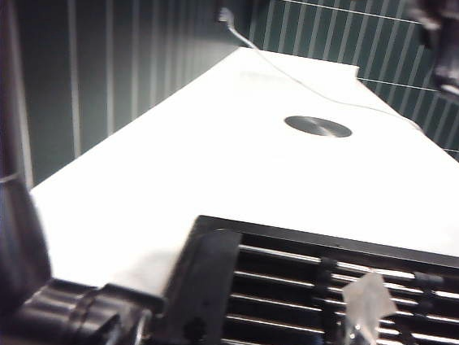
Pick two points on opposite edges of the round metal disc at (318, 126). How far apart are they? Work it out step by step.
Real size ≈ 16.2 cm
Endpoints: (284, 120), (351, 133)
Size in the image = √((351 − 284)² + (133 − 120)²) = 68 px
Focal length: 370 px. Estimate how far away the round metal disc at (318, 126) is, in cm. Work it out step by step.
Depth = focal length × real size / size in the image = 370 × 16.2 / 68 = 88.1 cm
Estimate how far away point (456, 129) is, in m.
2.073
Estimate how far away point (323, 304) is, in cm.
40.1
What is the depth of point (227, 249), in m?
0.359
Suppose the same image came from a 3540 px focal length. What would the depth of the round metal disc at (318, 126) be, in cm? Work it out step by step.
Depth = focal length × real size / size in the image = 3540 × 16.2 / 68 = 843.4 cm
